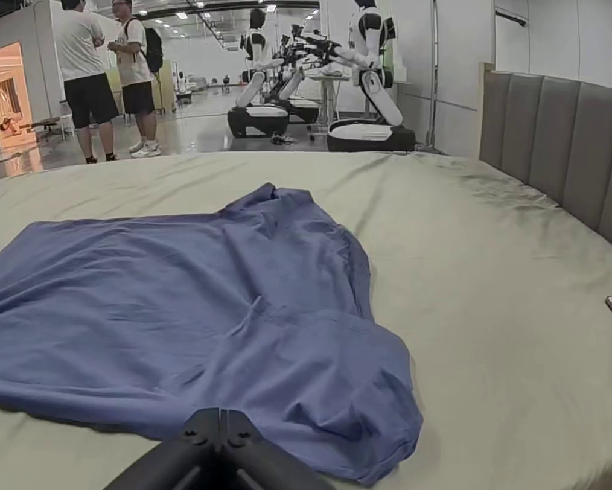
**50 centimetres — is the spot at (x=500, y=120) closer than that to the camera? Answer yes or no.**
no

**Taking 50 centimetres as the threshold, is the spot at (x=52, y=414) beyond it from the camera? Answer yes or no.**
no

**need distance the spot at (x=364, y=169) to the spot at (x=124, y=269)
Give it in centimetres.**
Roughly 73.6 centimetres in a straight line.

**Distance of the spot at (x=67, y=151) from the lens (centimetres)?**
Roughly 420.8 centimetres from the viewpoint.

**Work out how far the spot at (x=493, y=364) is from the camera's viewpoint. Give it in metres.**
Close to 0.326 metres.

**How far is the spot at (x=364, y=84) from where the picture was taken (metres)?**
Approximately 2.632 metres.

